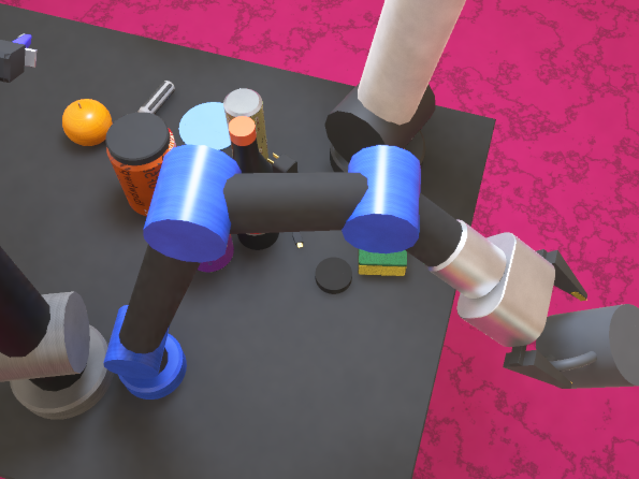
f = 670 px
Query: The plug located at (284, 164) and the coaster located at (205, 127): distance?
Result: Approximately 6.5 inches.
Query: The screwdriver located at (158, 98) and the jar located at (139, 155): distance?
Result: Approximately 9.2 inches.
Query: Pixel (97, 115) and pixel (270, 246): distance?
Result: Approximately 12.9 inches.
